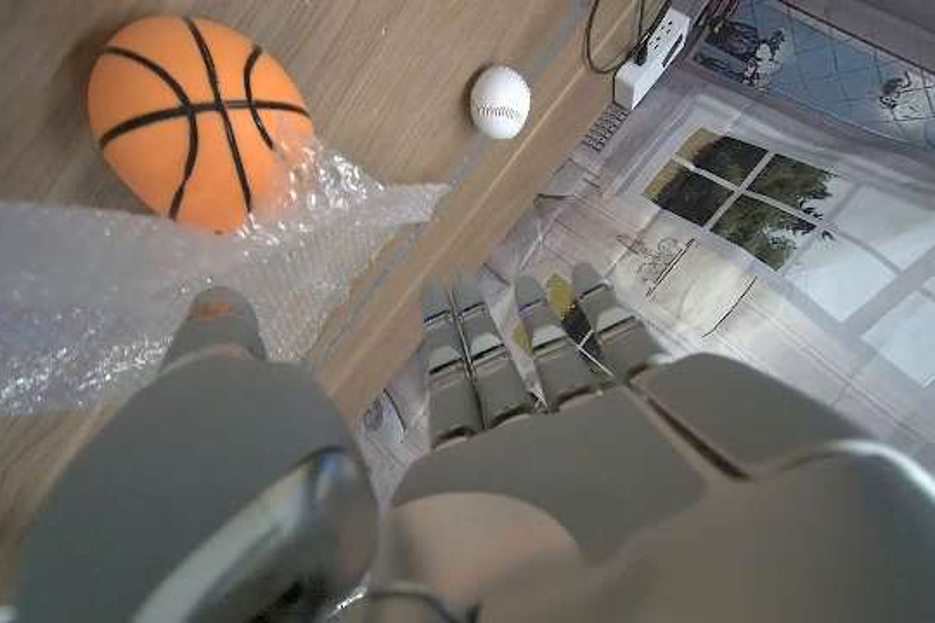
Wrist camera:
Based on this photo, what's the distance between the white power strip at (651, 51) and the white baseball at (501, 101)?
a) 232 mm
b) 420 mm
b) 420 mm
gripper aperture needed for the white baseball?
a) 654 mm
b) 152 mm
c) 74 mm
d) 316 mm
c) 74 mm
